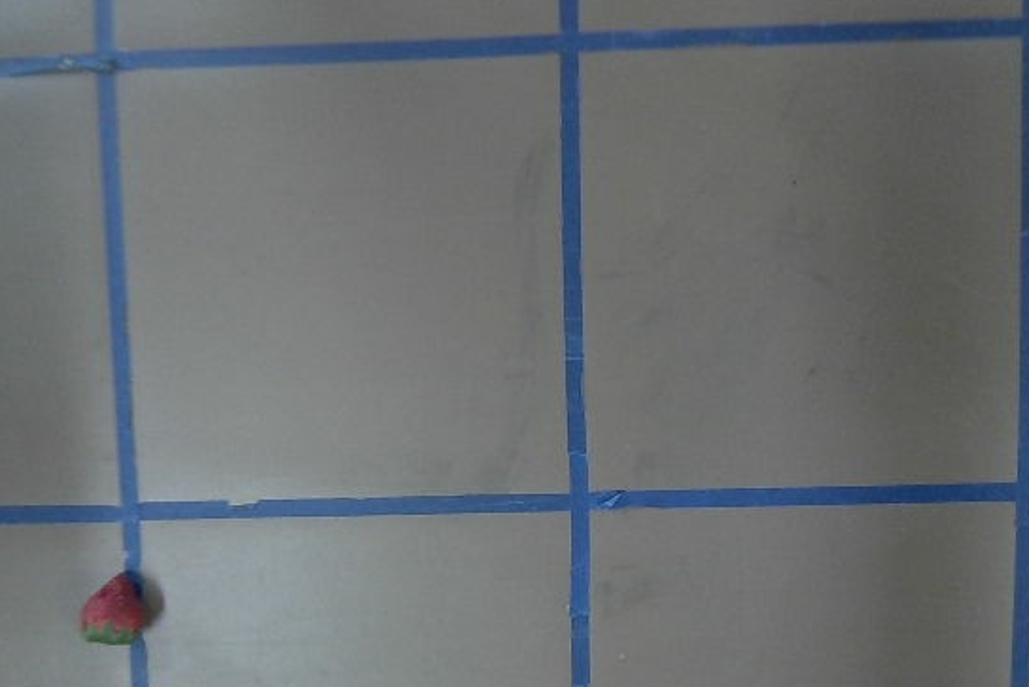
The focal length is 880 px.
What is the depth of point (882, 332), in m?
0.46
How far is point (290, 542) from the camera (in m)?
0.47
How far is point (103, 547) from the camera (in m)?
0.48
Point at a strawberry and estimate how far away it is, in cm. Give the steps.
Location: (114, 616)
Edges: (99, 589), (126, 643)
Size in the image = sqrt((126 - 99)^2 + (643 - 589)^2) = 60 px
True size: about 3.2 cm
Distance from the camera = focal length * true size / size in the image = 880 * 3.2 / 60 = 46.9 cm
